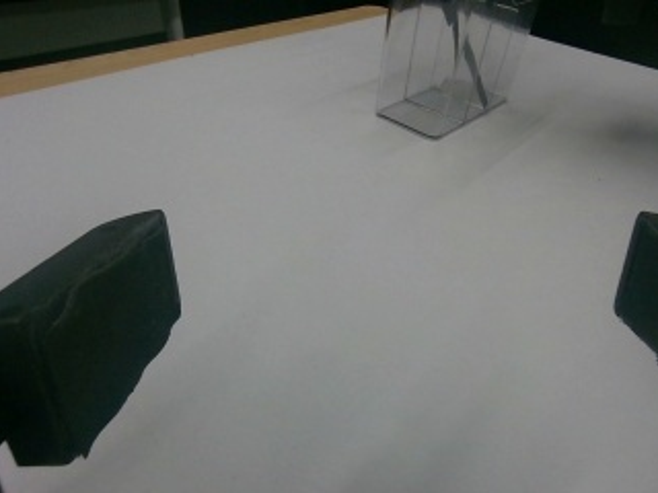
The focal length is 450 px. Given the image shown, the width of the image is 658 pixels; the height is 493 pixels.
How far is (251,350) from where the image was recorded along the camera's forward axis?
17.9 cm

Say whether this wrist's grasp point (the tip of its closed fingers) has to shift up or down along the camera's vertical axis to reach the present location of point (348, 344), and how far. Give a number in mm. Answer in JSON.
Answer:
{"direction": "down", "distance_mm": 45}

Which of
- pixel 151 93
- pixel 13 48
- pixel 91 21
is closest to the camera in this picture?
pixel 151 93

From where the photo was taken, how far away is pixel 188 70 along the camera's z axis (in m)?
0.40

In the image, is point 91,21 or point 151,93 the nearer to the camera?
point 151,93

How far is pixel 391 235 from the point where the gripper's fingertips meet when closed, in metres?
0.13

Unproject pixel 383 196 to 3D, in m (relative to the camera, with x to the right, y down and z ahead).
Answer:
(0.033, -0.030, 0.268)

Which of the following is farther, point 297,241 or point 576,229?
point 576,229

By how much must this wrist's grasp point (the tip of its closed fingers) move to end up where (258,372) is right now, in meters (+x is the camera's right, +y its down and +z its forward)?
(-0.040, 0.053, 0.065)

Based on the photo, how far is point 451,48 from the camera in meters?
0.29

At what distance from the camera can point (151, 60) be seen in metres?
0.45

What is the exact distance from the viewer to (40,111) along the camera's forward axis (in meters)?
0.32

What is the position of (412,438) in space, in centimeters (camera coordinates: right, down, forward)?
(2.9, 6.7, 15.4)

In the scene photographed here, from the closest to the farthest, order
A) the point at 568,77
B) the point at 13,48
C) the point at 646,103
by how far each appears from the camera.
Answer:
the point at 646,103 → the point at 568,77 → the point at 13,48

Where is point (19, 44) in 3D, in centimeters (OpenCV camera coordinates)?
(-94.5, -62.2, 144.6)

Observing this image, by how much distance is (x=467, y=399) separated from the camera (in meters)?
0.17

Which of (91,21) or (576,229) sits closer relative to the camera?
(576,229)

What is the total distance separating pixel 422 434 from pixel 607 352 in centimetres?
9.6

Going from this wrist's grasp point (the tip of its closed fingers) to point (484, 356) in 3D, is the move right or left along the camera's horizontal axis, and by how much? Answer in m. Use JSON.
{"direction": "right", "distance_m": 0.051}

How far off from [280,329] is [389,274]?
0.200 ft

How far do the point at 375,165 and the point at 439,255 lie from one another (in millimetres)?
92

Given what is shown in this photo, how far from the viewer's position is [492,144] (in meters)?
0.33

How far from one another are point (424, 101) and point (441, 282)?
16.6cm

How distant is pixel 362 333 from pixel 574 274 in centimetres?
12.1

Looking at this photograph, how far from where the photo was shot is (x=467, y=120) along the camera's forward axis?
1.140 ft

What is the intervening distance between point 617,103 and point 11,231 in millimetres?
494

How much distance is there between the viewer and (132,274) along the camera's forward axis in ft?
0.24
